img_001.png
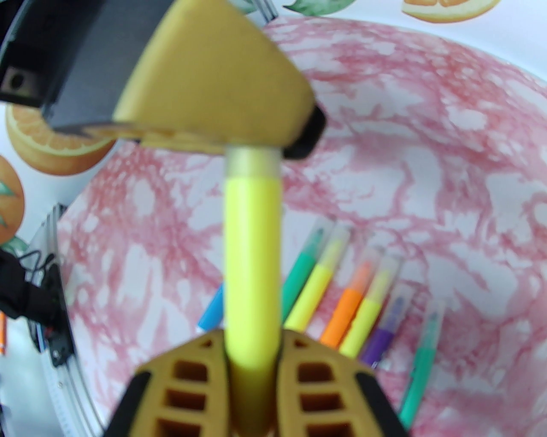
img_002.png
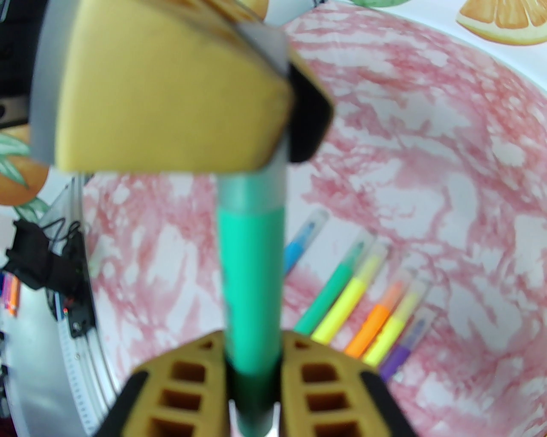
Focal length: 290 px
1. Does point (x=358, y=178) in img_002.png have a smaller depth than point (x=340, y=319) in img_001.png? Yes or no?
No.
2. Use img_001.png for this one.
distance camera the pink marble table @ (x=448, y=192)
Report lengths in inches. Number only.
8.0
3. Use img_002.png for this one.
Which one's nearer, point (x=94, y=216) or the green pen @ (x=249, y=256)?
green pen @ (x=249, y=256)
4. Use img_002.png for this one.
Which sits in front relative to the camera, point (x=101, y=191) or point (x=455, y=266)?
point (x=455, y=266)
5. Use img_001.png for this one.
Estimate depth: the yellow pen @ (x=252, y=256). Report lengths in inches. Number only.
2.8
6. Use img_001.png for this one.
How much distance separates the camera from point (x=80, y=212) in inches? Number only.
18.5
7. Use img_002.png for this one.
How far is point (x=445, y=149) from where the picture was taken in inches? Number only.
9.6
